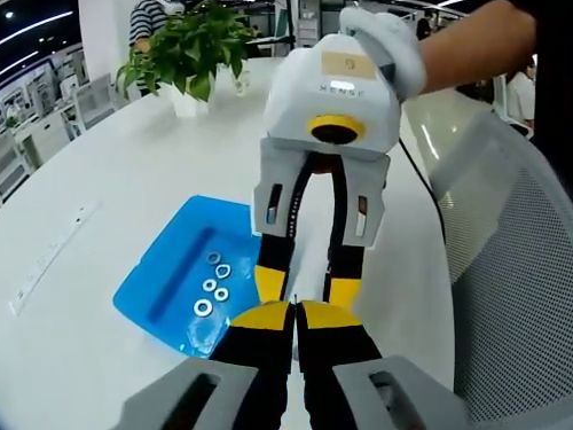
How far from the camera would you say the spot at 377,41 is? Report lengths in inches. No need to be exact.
4 inches

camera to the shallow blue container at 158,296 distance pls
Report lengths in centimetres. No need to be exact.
23 centimetres

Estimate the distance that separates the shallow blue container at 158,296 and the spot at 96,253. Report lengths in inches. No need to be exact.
6 inches

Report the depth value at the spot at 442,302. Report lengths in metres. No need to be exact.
0.21 metres

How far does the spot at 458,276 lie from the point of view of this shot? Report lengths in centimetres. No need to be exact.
26 centimetres

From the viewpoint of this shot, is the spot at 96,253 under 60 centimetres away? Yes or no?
yes

